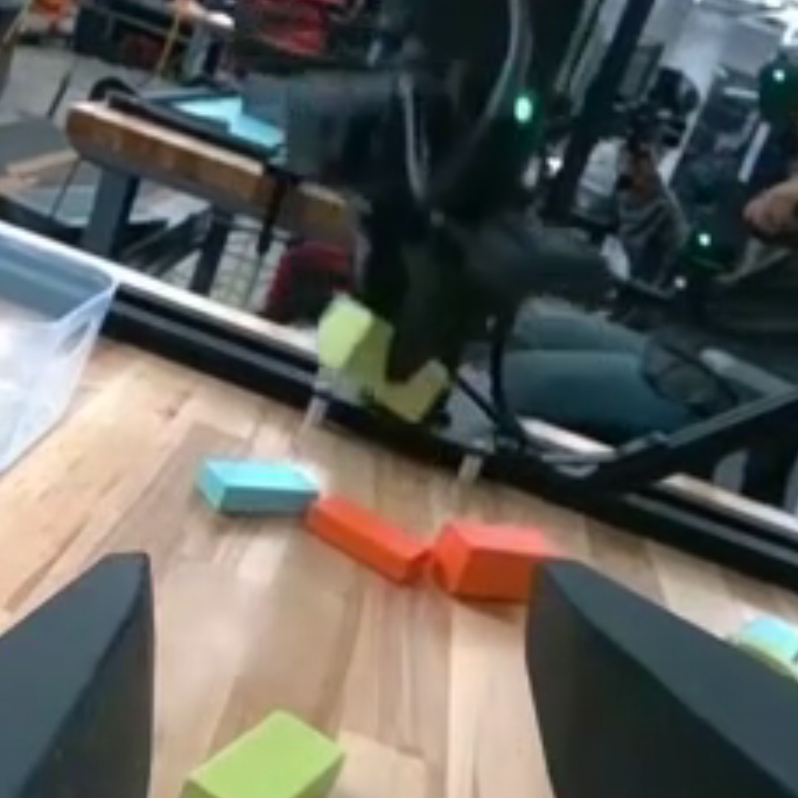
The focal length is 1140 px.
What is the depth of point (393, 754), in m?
0.421
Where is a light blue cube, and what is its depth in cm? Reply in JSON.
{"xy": [243, 484], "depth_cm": 57.1}
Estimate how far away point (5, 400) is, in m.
0.530
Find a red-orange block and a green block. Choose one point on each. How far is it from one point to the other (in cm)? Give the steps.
Red-orange block: pixel (344, 526), depth ≈ 57.5 cm
Green block: pixel (274, 771), depth ≈ 36.3 cm
Gap across the image ≈ 6.9 cm
Depth gap = 57.5 − 36.3 = 21.2 cm
Distance = √(gap across the image² + depth gap²) = √(6.9² + 21.2²) = 22.3 cm
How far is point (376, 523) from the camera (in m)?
0.581
